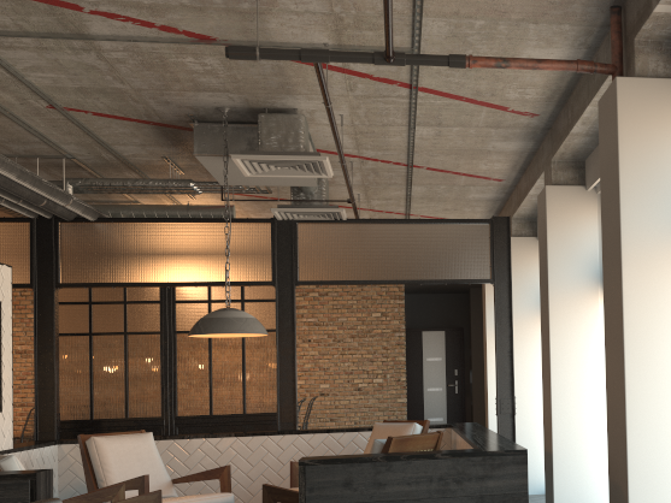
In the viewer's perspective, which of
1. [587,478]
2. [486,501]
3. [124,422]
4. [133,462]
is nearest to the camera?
[486,501]

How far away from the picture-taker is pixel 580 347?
7416 mm

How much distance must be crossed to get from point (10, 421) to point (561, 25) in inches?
190

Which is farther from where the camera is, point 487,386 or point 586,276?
point 487,386

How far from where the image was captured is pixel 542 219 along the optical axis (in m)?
7.75

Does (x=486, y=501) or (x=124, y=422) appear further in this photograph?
(x=124, y=422)

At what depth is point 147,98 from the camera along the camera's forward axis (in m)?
7.23

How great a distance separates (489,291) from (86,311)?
4832mm

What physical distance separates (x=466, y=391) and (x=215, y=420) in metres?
6.96

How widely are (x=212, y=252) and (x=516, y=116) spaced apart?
3498 millimetres

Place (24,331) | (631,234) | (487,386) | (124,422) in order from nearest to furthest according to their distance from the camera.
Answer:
(631,234), (124,422), (487,386), (24,331)

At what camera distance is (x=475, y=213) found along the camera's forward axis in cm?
1154

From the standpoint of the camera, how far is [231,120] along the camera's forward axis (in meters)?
7.74

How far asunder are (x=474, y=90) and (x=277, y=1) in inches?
70.1

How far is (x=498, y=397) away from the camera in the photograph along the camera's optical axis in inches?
368

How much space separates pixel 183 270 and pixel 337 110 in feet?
9.68

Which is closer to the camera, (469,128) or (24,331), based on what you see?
(469,128)

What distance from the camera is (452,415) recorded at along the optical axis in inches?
652

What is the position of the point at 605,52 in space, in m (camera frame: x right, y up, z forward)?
(1.48, 1.14, 5.58)

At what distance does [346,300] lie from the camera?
1437 centimetres

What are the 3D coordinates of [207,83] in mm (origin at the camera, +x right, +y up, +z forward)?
(-736, 1028, 6833)

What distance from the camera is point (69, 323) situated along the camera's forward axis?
1077 cm

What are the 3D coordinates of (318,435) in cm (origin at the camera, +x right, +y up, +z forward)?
(-13, -154, 870)
